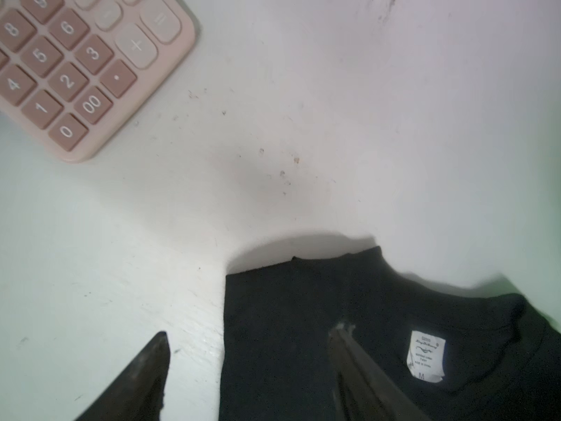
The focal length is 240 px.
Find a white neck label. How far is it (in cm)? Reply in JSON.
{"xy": [426, 355], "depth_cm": 19.5}
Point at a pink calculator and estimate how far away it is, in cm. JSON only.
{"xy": [59, 73], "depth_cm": 13.8}
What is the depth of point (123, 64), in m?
0.145
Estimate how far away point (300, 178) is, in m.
0.179
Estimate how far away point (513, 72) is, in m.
0.201
